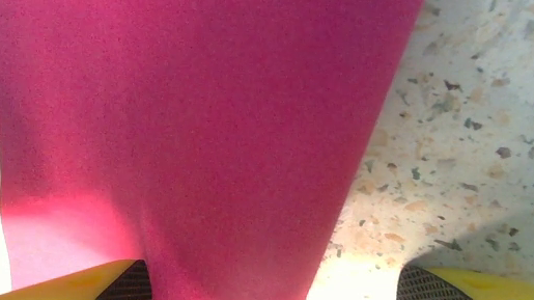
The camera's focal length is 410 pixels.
In the end effector frame, what up/down move lines me up with the paper at (203, 62)?

Move 4.9 cm up.

Compared with the jaws, is the paper at (203, 62) on the left or the right?

Confirmed: left.

how far is the paper at (203, 62) in front of gripper along the direction its pointing

0.8 cm.

